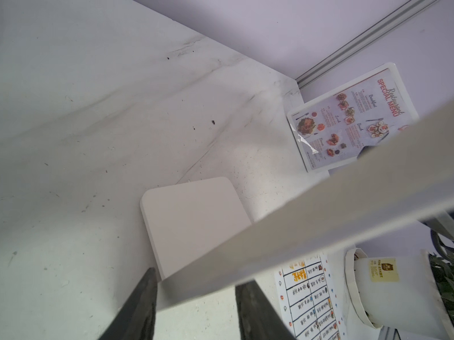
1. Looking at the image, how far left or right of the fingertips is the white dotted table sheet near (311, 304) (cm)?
right: 20.2
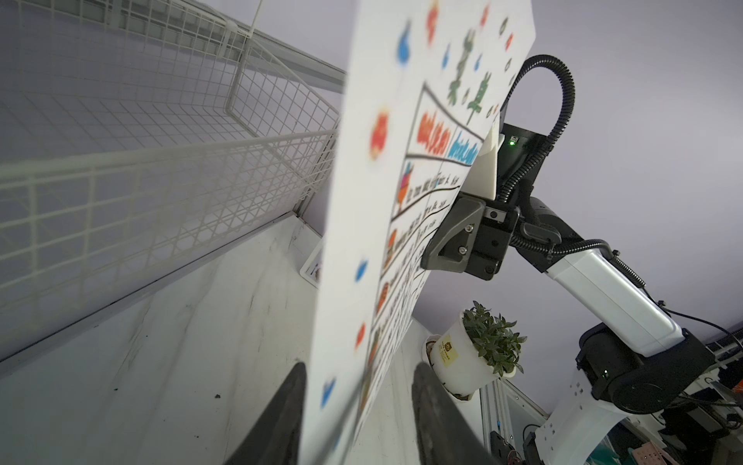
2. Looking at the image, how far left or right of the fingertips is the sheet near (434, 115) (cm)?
right: 1.9
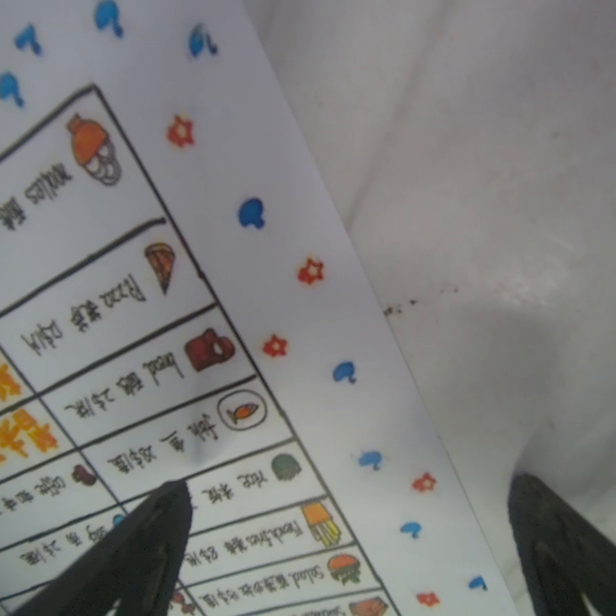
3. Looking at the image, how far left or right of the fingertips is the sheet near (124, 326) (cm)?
left: 6.3
